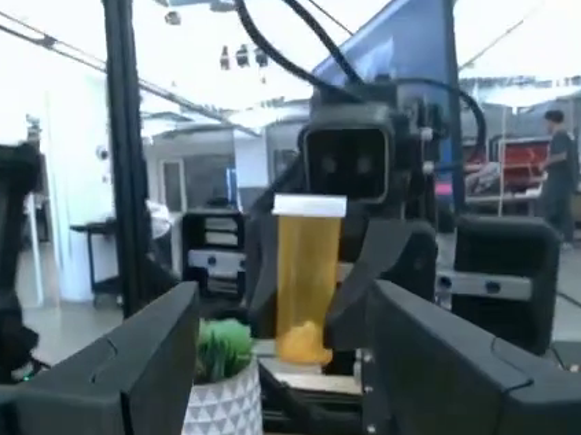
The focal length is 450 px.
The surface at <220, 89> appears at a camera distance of 4.774m.
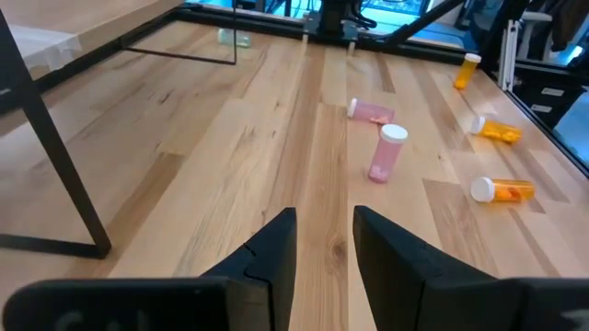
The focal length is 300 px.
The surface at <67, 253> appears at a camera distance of 0.221m.
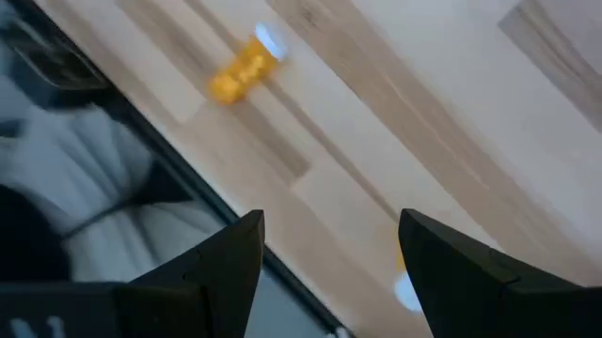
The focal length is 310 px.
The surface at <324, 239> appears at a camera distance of 0.258m.
